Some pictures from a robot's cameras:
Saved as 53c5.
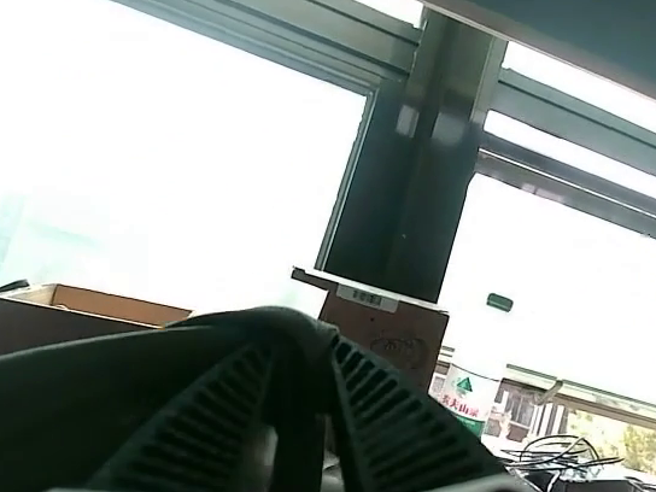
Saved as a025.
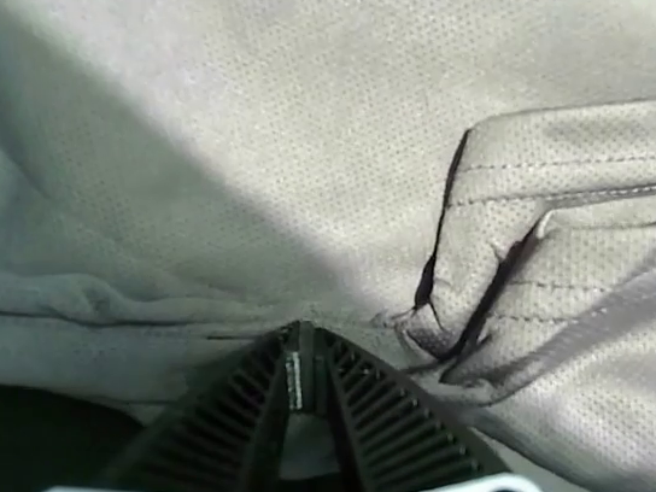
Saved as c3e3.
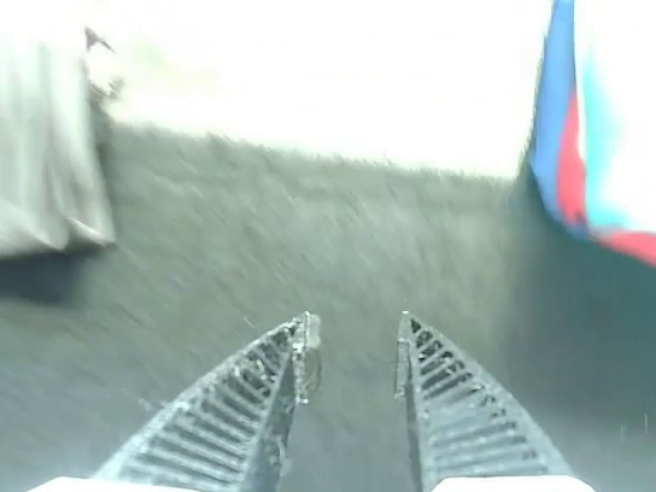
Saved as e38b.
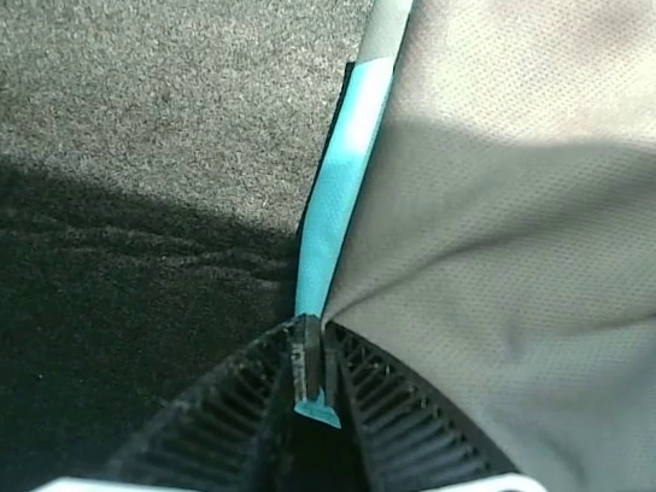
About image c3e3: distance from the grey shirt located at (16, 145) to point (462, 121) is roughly 6.7 inches
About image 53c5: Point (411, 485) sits 3.3 inches from the camera.
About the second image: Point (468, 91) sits 5.0 inches from the camera.
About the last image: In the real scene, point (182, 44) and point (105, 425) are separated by 5.8 inches, point to point.
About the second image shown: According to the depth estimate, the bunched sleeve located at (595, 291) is 4.8 inches from the camera.
